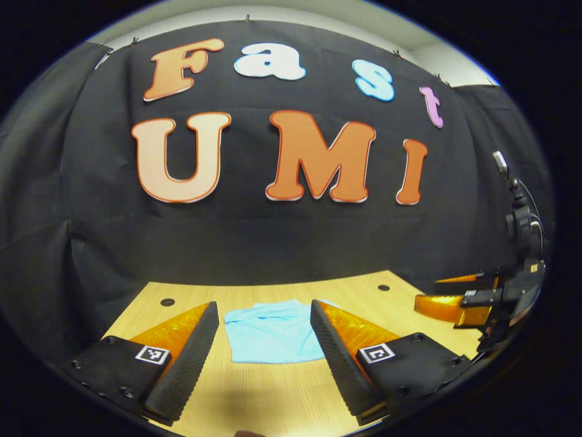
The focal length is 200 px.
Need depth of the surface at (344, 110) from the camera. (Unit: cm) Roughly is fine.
The surface at (344, 110) sits about 51 cm away.

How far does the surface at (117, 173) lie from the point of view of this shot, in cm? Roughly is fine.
Approximately 43 cm.

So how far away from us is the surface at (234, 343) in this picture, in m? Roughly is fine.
Around 0.41 m.

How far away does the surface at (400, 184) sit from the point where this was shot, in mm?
Depth: 659 mm.

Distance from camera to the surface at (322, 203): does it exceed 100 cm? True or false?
false

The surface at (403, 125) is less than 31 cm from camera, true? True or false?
false

